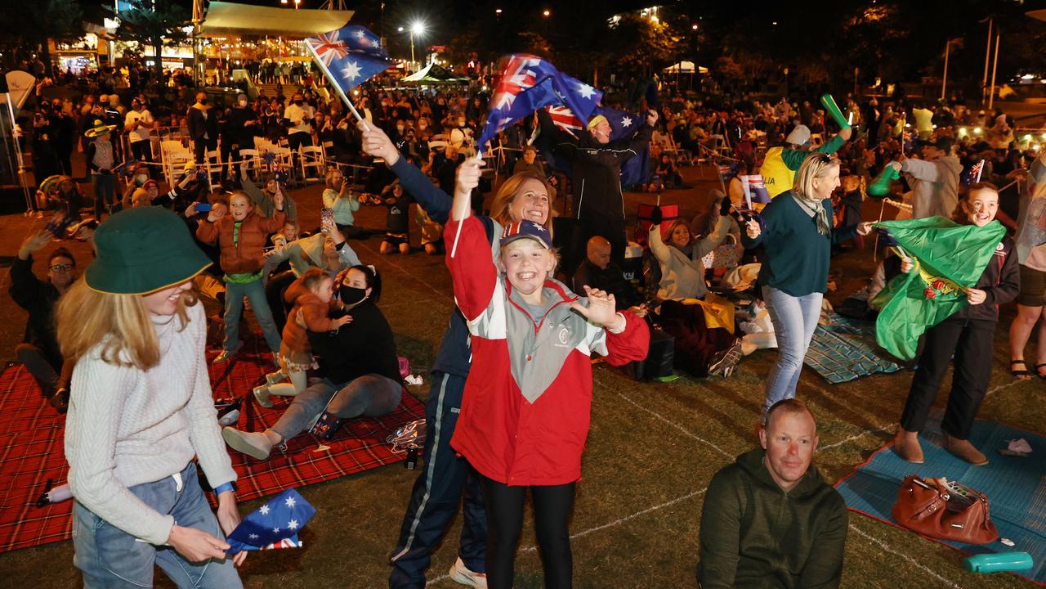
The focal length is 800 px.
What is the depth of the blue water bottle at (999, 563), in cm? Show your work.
Endpoints: (964, 564), (1033, 560)
True span ≈ 36.7 cm
Span in pixels = sqrt((1033 - 964)^2 + (564 - 560)^2) = 69 px
Depth = focal length * true span / span in pixels = 800 * 36.7 / 69 = 425.5 cm
